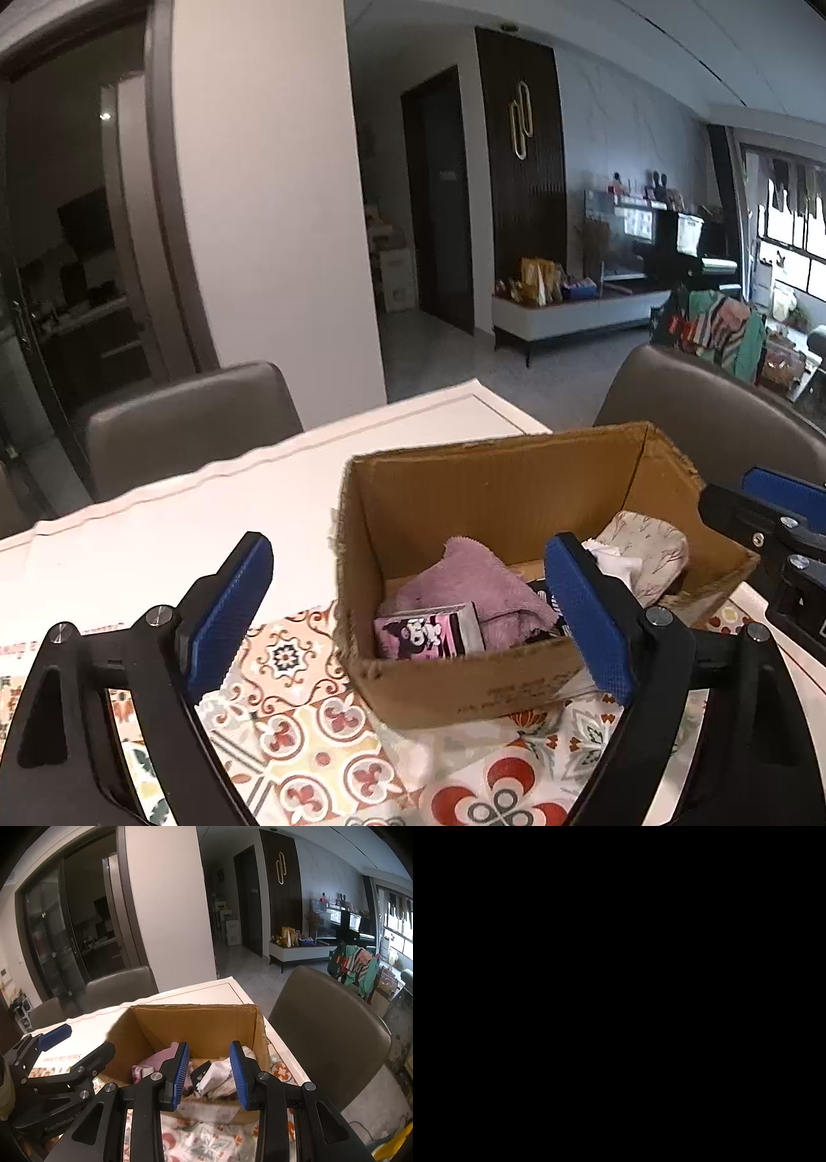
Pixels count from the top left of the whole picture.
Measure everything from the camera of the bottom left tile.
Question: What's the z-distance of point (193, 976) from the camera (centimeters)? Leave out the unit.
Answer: 149.0

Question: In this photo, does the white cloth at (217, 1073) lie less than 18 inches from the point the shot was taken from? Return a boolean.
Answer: true

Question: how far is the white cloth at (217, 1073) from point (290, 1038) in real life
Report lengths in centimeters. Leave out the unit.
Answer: 29.0

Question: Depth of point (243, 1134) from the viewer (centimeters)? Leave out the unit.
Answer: 19.7

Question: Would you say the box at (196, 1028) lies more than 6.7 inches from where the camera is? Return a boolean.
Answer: true

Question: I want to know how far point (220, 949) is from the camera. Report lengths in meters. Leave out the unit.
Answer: 3.290

